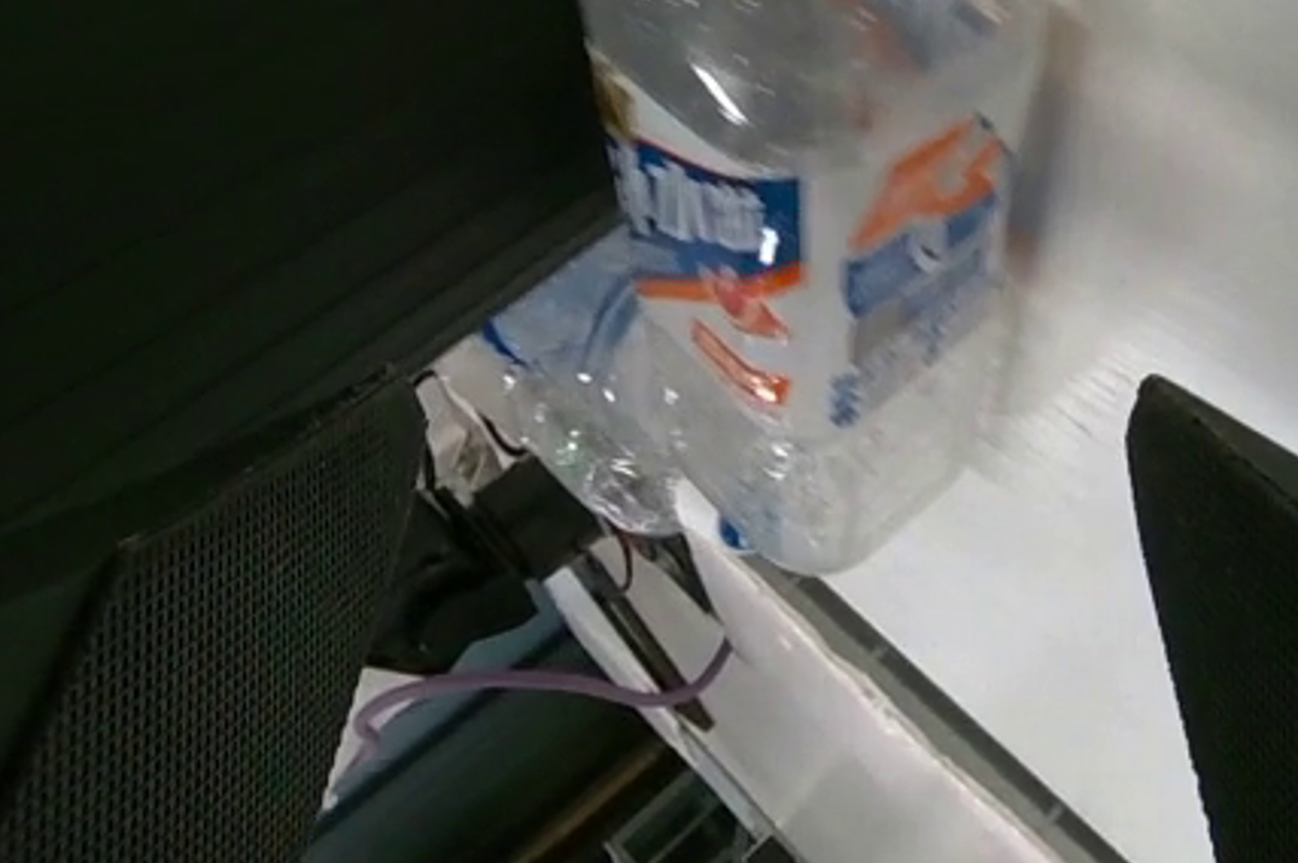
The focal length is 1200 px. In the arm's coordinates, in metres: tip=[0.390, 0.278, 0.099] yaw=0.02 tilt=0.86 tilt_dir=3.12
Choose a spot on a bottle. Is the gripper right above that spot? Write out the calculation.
Bottle: pixel (813, 7)
Where the gripper would land: (1188, 100)
Offset right in the image ≈ -0.035 m
Offset up in the image ≈ 0.021 m
Image right, in the arm's axes = (cos(yaw), sin(yaw)) = (cos(0.02), sin(0.02)) = (1.000, 0.020)
Image up, in the arm's axes = (-sin(yaw), cos(yaw)) = (-0.020, 1.000)
Move = offset right × image right + offset up × image up = -0.035 × (1.000, 0.020) + 0.021 × (-0.020, 1.000) = (-0.035, 0.020) m
Goal = tip + move = (0.390, 0.278) + (-0.035, 0.020) = (0.355, 0.298) m
Length of the move = √((-0.035)² + 0.020²) = 0.040 m
Lined up (within 0.02 m)? 0.040 ≥ 0.02, so no
